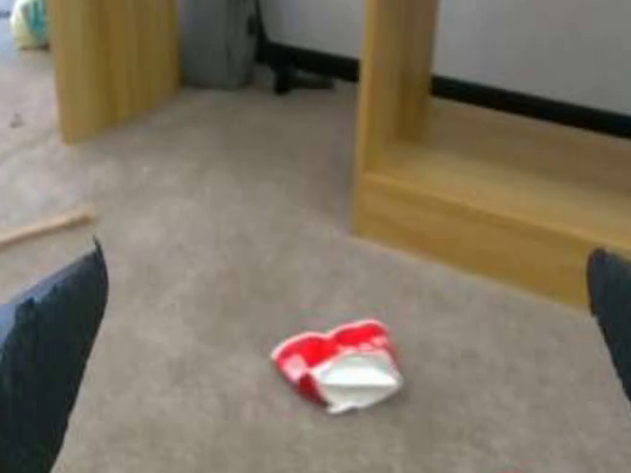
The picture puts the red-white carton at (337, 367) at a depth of 70.0 centimetres.
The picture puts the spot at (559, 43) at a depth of 138.3 centimetres.
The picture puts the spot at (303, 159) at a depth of 125.9 centimetres.
